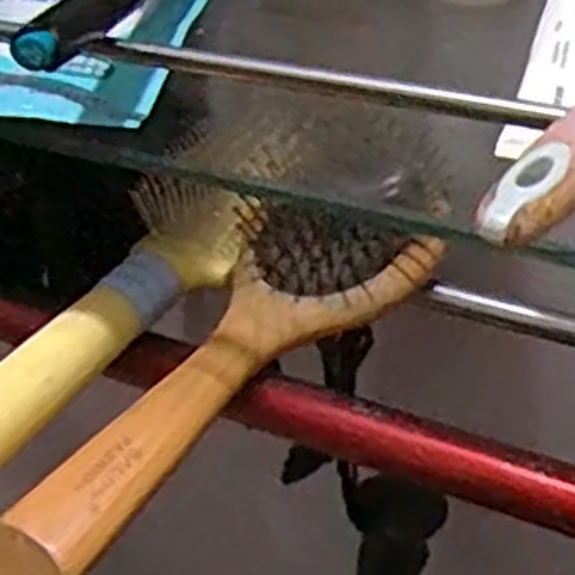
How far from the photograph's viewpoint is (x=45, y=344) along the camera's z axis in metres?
0.30

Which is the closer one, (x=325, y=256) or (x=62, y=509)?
(x=62, y=509)

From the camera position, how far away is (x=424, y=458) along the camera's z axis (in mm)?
286

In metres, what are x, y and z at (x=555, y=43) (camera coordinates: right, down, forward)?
(0.066, -0.060, 0.245)

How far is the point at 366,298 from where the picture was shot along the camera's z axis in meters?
0.32

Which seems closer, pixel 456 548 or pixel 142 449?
pixel 142 449

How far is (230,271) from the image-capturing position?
0.34m

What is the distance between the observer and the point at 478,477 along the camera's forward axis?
11.13 inches

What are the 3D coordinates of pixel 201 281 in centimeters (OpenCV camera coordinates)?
(-2.9, -0.2, 34.0)

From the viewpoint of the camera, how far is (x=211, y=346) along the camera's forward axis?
1.002 ft

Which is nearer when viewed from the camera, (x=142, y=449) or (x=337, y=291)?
(x=142, y=449)

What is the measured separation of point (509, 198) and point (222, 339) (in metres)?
0.17

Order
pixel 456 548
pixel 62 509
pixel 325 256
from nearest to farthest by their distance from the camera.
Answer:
pixel 62 509, pixel 325 256, pixel 456 548

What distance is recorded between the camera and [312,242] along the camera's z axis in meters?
0.32

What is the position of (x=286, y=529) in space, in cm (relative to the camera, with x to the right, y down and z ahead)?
(0.0, 18.9, 80.8)

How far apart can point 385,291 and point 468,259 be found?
0.205ft

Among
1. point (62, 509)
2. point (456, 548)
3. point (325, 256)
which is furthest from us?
point (456, 548)

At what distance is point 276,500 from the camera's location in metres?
0.79

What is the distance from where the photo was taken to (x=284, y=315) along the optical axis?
0.31 m

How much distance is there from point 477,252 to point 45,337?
6.29 inches

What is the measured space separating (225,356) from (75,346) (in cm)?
4.4

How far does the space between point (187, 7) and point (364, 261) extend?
3.74 inches

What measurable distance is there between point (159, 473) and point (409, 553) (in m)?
0.21
